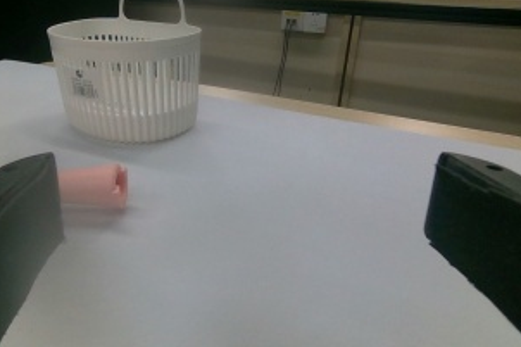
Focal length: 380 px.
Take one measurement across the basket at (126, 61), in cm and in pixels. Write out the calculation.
Real span ≈ 13.8 cm
Edges: (59, 75), (198, 43)
Apparent span = √((198 − 59)² + (75 − 43)²) = 143 px
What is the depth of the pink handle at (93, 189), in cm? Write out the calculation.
Real span ≈ 2.5 cm
Edges: (93, 168), (93, 206)
Apparent span = 206 − 168 = 38 px
Distance = focal length × real span ÷ apparent span = 380 × 2.5 ÷ 38 = 25.0 cm
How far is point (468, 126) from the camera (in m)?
1.369
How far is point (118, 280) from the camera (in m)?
0.210
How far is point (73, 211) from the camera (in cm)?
26.8
